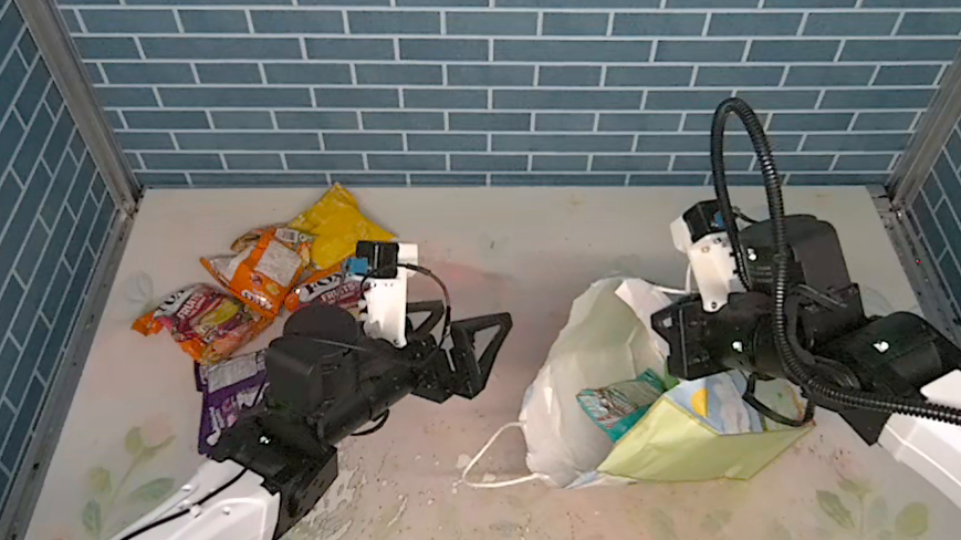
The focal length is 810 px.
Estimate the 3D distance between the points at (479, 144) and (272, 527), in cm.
74.8
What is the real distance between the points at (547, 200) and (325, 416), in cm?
66.9
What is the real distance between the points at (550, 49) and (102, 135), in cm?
65.7
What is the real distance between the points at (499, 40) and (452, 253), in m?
0.30
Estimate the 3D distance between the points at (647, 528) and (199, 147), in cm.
84.3
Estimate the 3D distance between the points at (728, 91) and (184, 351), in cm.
81.5
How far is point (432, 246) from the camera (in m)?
1.18
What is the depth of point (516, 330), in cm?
75.7
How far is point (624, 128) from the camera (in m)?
1.19
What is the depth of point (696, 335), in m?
0.69
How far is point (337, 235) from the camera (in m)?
1.15
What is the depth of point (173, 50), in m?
1.10
